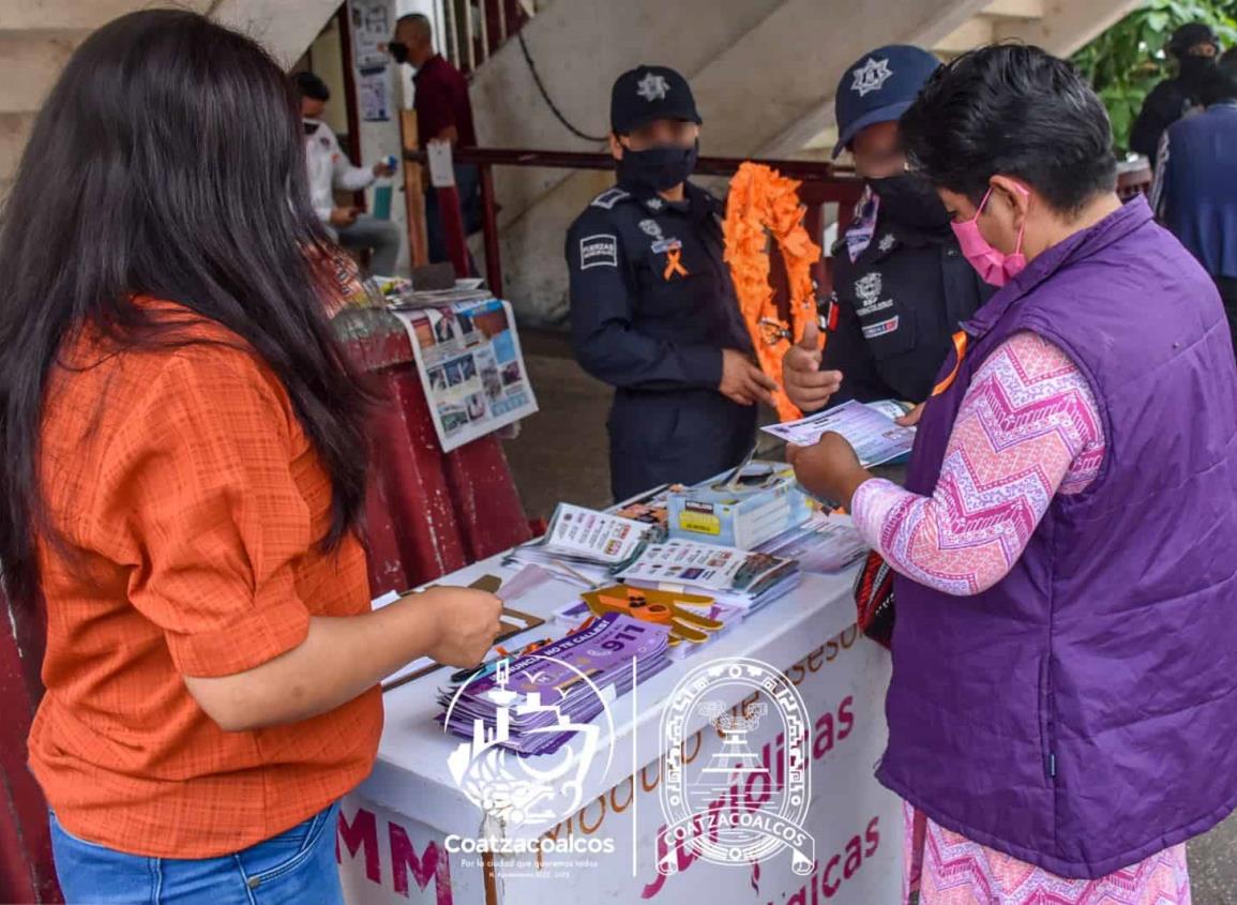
Report the depth value at the surface at [428, 513]. (in metres) A rough figure will do. Tell me briefly.
Answer: 3.7 metres.
When you look at this picture and think about how far things are from the camera, which would you say is nearer, the surface at [71, 270] or the informational card in hand at pixel [855, 431]? Tell me briefly.
Answer: The surface at [71, 270].
Estimate the true distance between the pink face mask at pixel [984, 253] and the black face mask at pixel [655, 167]. (in metres) A rough figure will do. Tell me briefly.
Answer: About 1.3 metres.
Is the pink face mask at pixel [984, 253] in excess of 1 metre from the lens?
Answer: yes
So how much further back is the black face mask at pixel [655, 167] than the surface at [1079, 605], then? (in metres) A rough figure will do. Tell me briefly.
Answer: Around 1.3 metres deeper.
